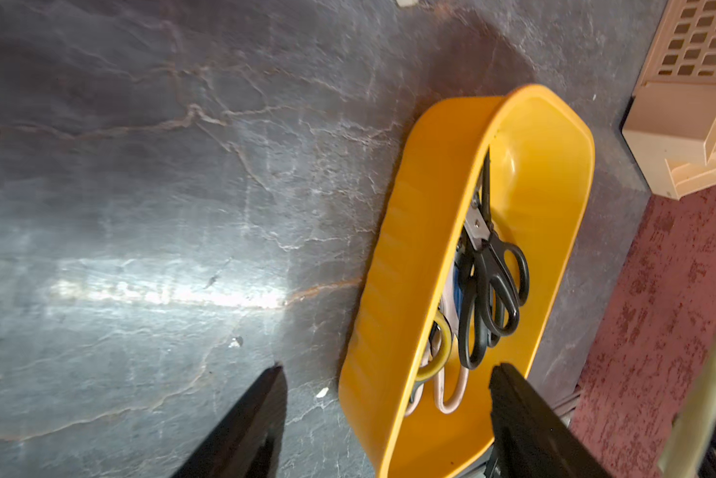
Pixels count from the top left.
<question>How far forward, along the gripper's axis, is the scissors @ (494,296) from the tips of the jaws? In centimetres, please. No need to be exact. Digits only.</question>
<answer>14</answer>
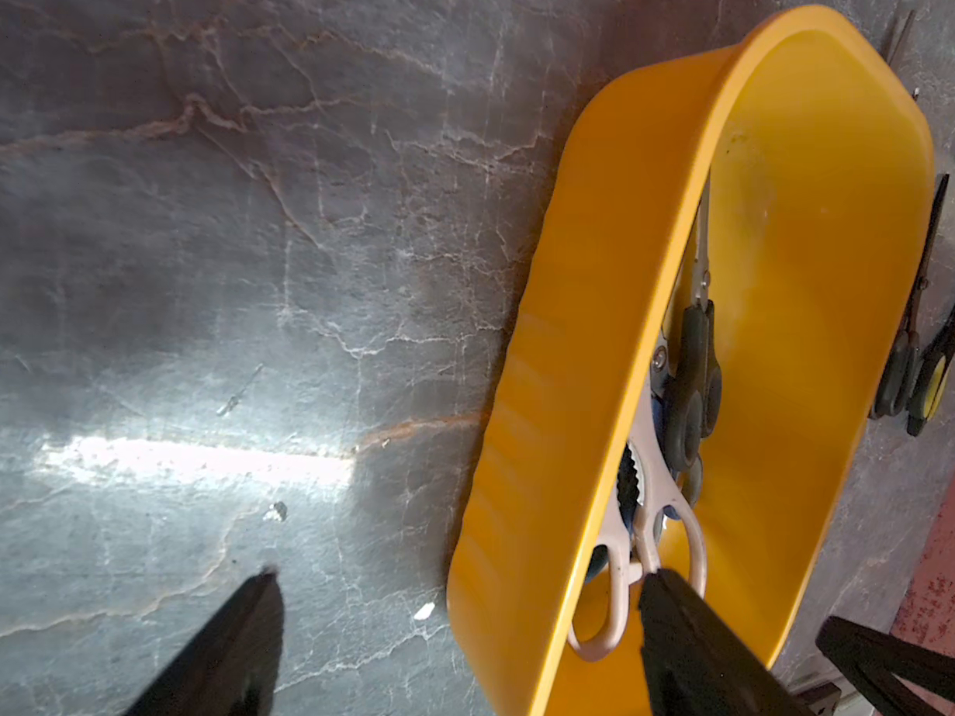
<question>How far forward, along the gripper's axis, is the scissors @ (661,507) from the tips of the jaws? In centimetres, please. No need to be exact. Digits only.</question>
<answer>11</answer>
